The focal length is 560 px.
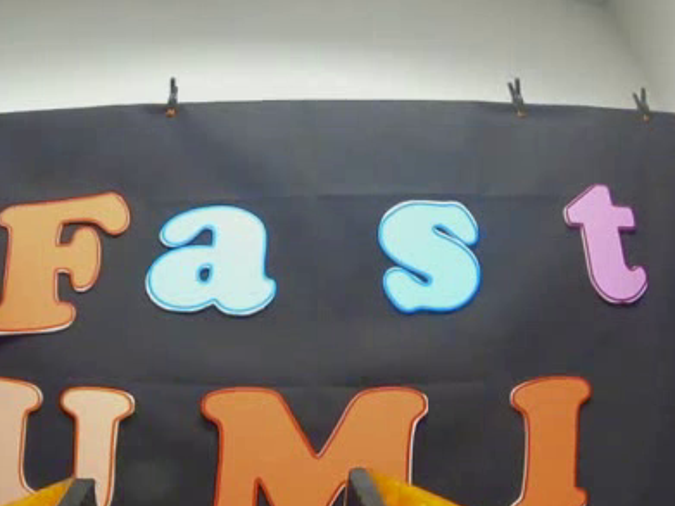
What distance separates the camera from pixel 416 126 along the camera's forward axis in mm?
1173

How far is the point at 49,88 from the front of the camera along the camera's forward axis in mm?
1958

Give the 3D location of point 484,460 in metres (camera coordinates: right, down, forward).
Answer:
(0.256, 0.378, 0.828)

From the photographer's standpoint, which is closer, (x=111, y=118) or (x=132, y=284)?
(x=132, y=284)

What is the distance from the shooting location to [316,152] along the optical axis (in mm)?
1120

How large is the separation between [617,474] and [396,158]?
0.822m

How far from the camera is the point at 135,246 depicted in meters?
0.977

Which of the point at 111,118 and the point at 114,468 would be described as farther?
the point at 111,118

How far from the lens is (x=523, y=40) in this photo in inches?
94.53

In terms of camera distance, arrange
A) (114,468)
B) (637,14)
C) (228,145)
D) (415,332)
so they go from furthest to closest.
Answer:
(637,14), (228,145), (415,332), (114,468)

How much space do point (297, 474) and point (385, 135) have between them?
0.776m

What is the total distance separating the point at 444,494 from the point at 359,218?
0.578 m

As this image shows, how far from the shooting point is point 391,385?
88.0 centimetres

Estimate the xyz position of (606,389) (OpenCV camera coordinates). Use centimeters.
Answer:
(50.2, 27.6, 89.4)

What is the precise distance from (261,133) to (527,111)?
62.7cm

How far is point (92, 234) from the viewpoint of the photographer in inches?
38.68

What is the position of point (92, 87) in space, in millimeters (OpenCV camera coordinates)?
(-978, -779, 2000)

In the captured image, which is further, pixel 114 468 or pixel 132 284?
pixel 132 284

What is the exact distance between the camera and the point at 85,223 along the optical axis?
3.259 ft

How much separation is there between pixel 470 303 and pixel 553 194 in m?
0.343

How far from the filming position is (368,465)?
817mm

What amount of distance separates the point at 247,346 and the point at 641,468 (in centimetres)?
77.5

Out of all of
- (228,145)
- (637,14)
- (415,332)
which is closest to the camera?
(415,332)
